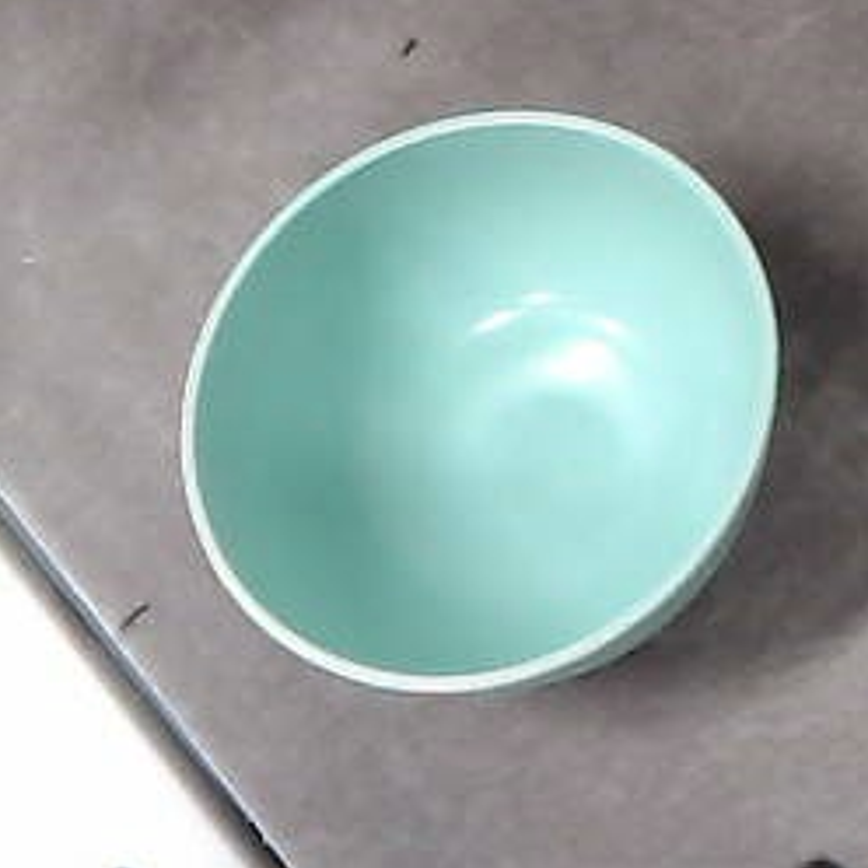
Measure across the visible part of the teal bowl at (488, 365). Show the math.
Real size ≈ 11.3 cm
Opposite edges: (187, 402), (771, 402)
Apparent size = 771 - 187 = 584 px
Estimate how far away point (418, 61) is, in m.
0.397
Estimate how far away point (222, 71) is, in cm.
41.6
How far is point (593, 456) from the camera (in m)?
0.345
